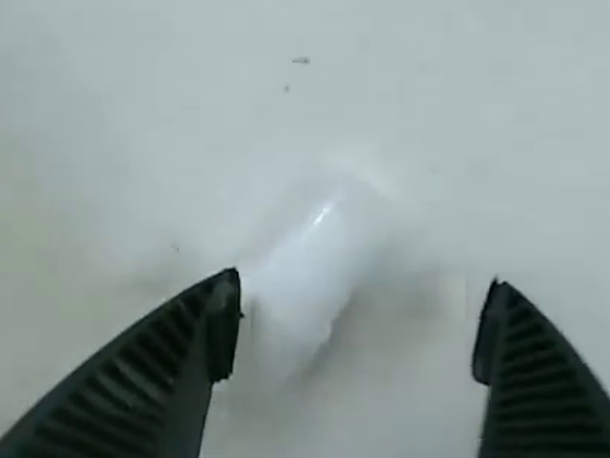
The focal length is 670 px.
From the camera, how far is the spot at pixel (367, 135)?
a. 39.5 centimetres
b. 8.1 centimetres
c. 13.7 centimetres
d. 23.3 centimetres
c

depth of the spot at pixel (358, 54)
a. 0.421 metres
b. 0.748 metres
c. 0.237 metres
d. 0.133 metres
d

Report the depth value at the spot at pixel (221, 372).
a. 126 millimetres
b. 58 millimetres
a

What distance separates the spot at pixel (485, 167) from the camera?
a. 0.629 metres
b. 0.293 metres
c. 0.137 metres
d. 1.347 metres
c

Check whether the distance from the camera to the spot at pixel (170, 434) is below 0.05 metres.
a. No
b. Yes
a

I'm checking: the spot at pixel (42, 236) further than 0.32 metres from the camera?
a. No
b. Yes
a

